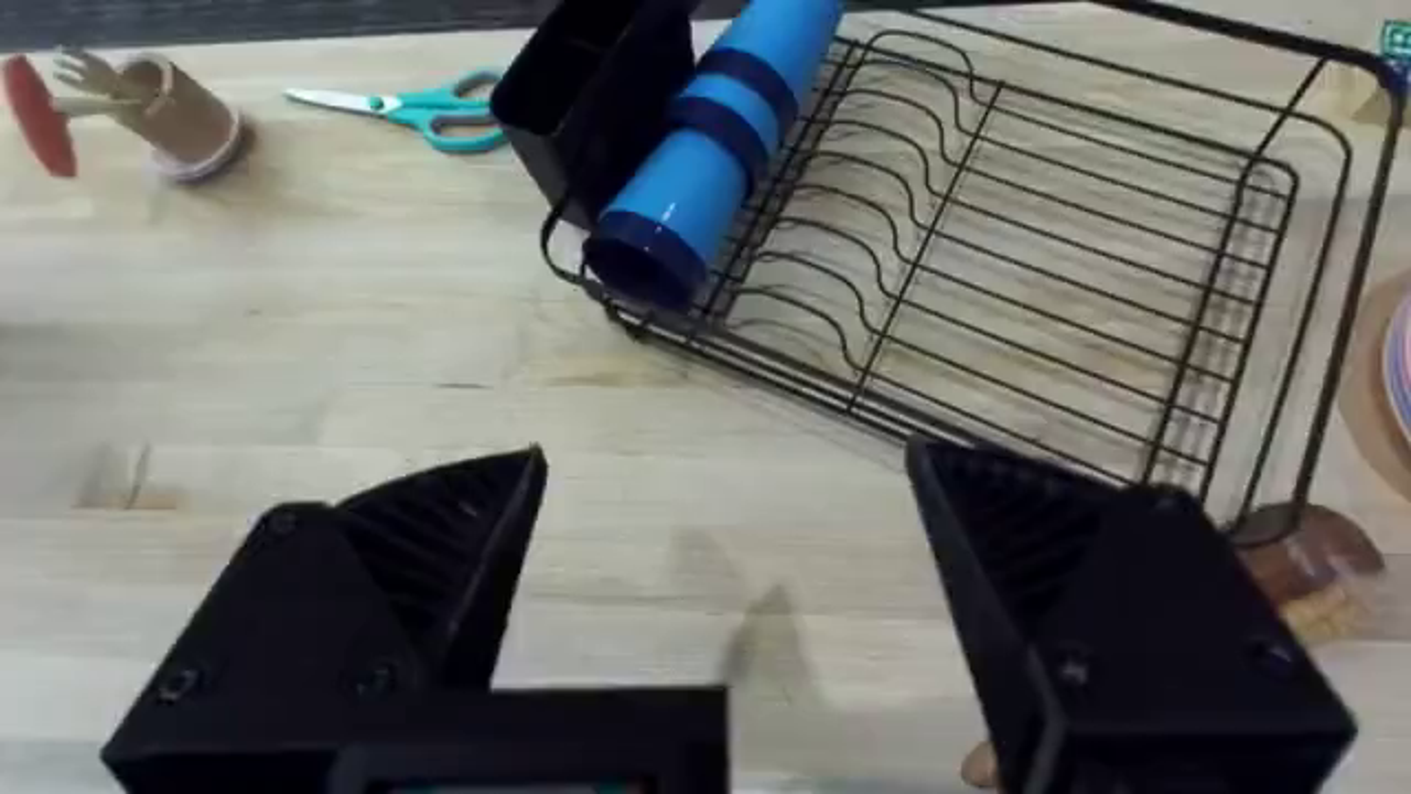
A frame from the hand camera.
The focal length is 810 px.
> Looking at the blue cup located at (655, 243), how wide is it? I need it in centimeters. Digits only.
6.4
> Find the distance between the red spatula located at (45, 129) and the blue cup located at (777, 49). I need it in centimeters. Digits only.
48.6
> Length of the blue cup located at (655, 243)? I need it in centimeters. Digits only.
10.9
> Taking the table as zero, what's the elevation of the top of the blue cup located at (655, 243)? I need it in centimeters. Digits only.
9.4
